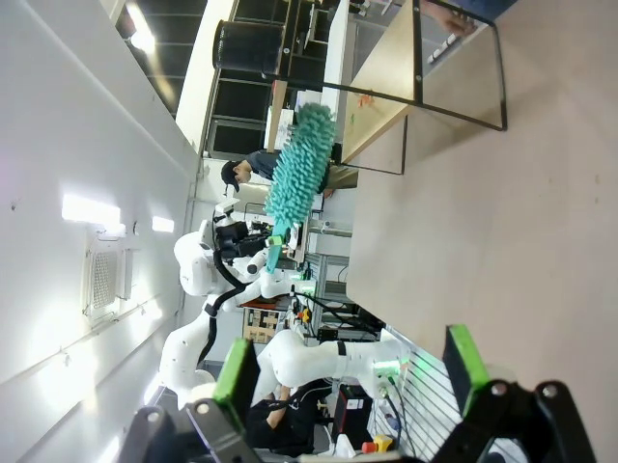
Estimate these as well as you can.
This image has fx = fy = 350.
How much distance lies between pixel 38,230 and pixel 135,366, point to point?
A. 4.1 metres B. 2.4 metres
B. 2.4 metres
distance from camera to pixel 135,366?
A. 7.6 metres B. 3.6 metres
B. 3.6 metres
Tell me how far it is between pixel 217,141 and pixel 21,243.
A. 2.2 metres B. 4.6 metres
B. 4.6 metres
What distance separates pixel 21,243 from the camera?
A. 1.6 metres B. 0.4 metres C. 0.8 metres
A. 1.6 metres
Does the camera see pixel 217,141 from a shorter distance than pixel 38,230?
A. No B. Yes
A. No
